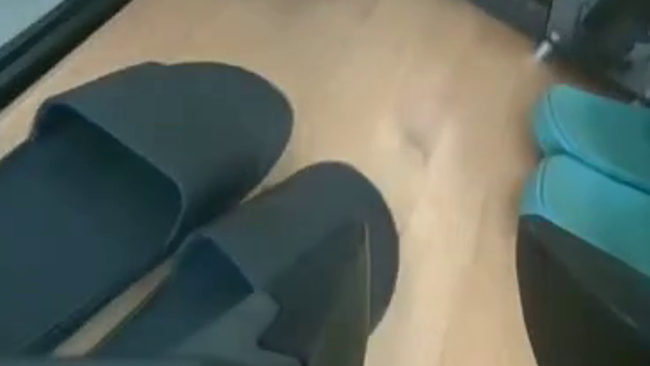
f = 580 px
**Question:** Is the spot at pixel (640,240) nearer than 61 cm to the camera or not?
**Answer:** Yes

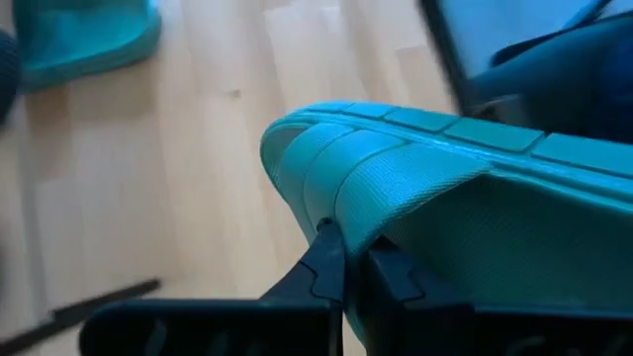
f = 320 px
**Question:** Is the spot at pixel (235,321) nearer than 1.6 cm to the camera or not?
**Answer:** No

